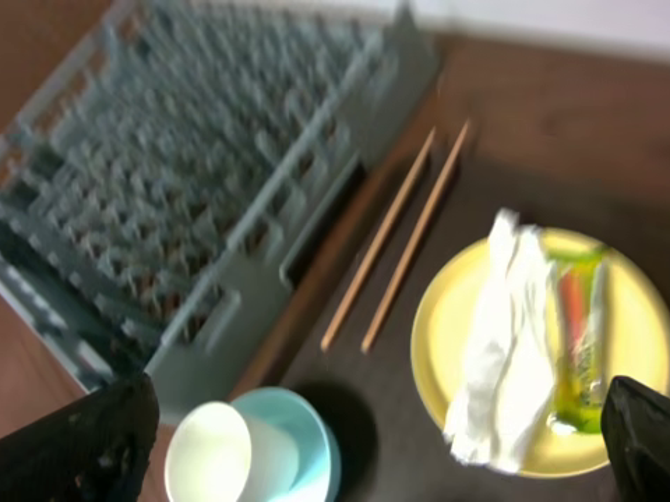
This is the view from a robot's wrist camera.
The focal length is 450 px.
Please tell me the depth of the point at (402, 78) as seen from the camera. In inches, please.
about 18.9 in

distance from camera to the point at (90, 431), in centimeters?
about 7.7 cm

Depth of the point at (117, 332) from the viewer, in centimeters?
about 53.6 cm

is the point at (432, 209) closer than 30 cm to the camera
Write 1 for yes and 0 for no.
0

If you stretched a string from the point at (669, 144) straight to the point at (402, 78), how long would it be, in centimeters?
about 26.3 cm

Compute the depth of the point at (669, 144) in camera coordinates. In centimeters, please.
about 37.0 cm

